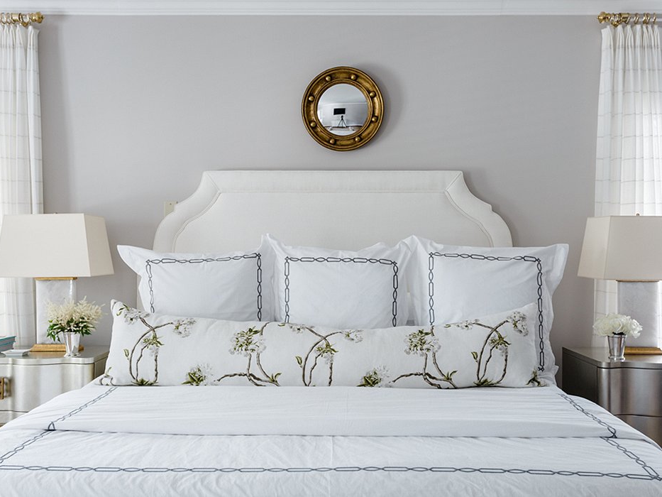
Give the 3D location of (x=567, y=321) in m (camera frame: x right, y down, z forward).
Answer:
(1.25, 0.39, 3.16)

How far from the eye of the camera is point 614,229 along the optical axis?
2.77 m

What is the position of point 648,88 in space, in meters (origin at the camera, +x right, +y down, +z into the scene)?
(1.63, -0.82, 3.06)

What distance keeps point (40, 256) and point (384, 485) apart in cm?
218

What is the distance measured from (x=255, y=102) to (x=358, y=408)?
6.23ft

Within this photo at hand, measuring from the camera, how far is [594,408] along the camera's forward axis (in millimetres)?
1951

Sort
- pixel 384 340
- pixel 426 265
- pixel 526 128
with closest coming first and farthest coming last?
1. pixel 384 340
2. pixel 426 265
3. pixel 526 128

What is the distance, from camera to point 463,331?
224cm

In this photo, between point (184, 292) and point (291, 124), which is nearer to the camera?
point (184, 292)

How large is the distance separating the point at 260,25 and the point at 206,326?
5.58 ft

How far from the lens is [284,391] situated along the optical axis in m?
2.07

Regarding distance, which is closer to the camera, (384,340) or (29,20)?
(384,340)

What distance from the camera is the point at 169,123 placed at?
10.5ft

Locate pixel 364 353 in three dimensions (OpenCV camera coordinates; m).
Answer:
(0.12, 0.38, 2.20)

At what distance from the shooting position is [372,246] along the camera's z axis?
2767mm

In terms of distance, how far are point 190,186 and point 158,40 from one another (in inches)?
31.1

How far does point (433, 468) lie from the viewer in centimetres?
144

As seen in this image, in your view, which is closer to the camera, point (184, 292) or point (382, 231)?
point (184, 292)

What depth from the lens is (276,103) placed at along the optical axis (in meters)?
3.18

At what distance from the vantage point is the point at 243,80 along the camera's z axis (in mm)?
3179

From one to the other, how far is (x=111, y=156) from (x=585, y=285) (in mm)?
2604

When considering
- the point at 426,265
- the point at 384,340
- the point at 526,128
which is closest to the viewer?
the point at 384,340

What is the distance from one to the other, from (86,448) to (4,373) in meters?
1.42
